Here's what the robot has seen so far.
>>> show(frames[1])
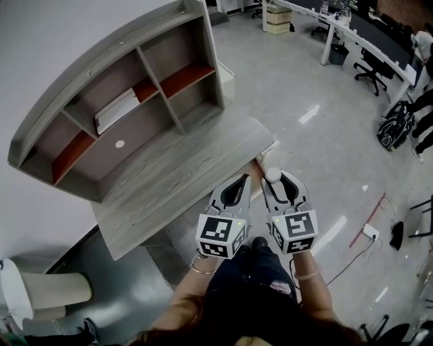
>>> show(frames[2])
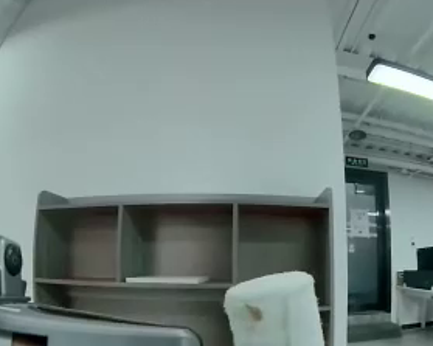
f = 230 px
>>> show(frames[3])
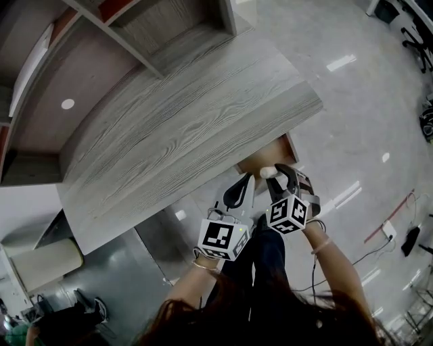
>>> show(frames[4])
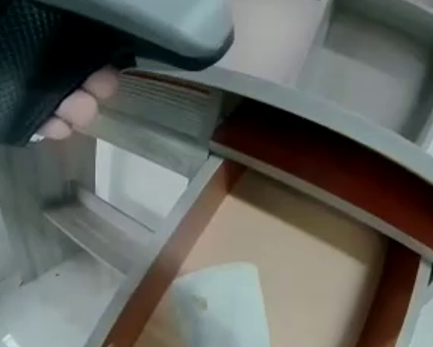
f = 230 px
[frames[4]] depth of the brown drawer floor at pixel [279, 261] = 18.7 cm.
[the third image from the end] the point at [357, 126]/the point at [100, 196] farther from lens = The point at [357, 126].
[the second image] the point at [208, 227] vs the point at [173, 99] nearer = The point at [208, 227].
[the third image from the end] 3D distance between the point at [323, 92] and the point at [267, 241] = 59.8 cm.
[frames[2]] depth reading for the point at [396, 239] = 291.5 cm.
